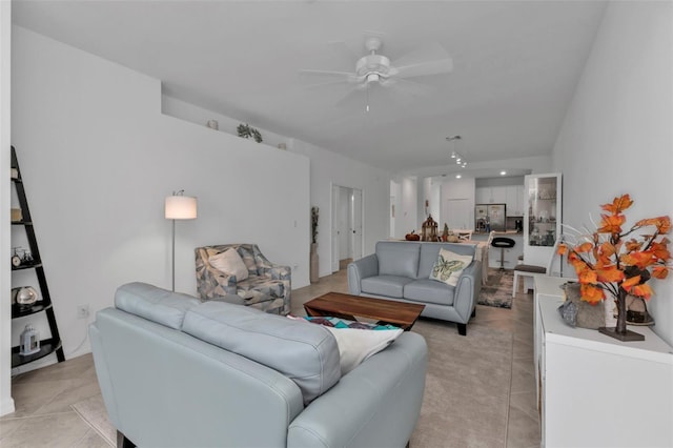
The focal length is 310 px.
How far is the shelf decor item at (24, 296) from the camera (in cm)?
241.8
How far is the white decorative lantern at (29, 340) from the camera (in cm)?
240.4
